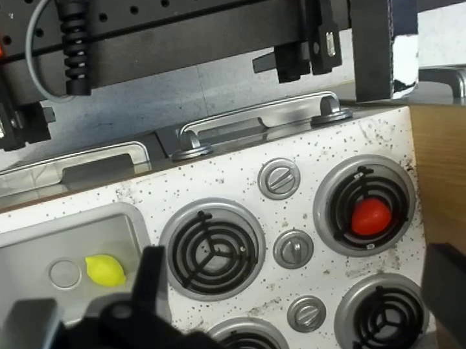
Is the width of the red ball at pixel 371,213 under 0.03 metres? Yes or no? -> No.
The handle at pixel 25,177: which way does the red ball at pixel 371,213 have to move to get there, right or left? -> Left.
